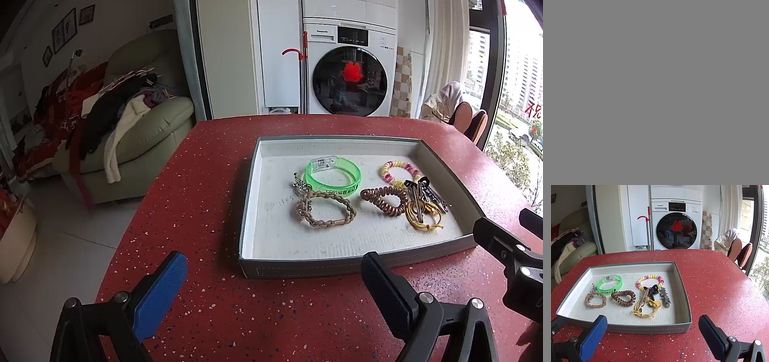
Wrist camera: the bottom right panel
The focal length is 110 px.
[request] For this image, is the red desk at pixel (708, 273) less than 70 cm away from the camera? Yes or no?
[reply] yes
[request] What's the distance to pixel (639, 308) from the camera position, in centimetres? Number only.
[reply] 20.9
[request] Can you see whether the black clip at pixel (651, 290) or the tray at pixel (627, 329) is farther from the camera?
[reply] black clip
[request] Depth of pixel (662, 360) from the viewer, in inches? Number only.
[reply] 5.2
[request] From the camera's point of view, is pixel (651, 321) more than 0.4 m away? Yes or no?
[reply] no
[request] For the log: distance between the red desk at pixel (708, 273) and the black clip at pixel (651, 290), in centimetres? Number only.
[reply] 21.2
